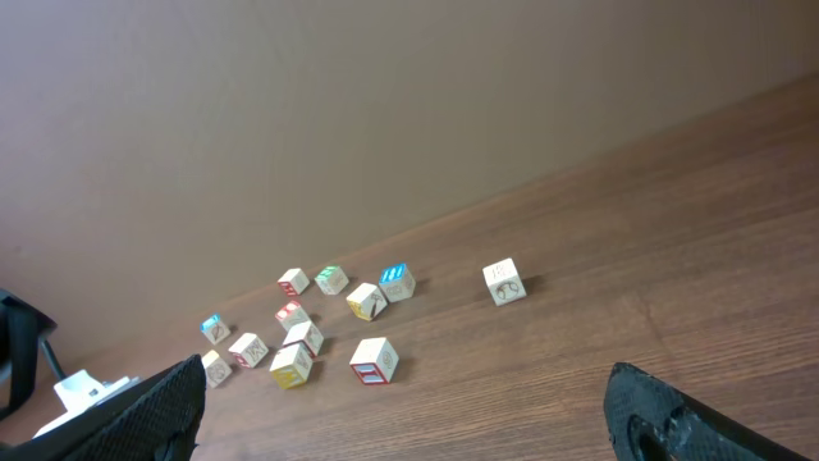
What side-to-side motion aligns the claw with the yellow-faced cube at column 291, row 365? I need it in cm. left by 11.9 centimetres
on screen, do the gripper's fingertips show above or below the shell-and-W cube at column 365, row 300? below
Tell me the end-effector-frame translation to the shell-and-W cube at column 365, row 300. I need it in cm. left by 4.8 centimetres; down by 19.7 centimetres; forward by 32.3 centimetres
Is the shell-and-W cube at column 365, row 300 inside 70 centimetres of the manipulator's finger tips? yes
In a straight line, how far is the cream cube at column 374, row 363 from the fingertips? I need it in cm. 28.4 centimetres
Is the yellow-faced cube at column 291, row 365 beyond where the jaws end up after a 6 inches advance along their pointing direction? yes
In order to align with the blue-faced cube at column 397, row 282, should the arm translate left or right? left
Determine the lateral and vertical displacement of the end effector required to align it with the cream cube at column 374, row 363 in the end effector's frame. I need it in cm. left by 2.9 centimetres; down by 18.7 centimetres
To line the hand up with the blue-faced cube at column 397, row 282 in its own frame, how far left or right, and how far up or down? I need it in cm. left by 1.2 centimetres; down by 18.0 centimetres
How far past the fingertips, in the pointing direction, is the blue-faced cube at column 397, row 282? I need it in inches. 13.2 inches
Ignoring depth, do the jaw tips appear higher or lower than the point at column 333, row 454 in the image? higher
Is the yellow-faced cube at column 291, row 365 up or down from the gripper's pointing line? down
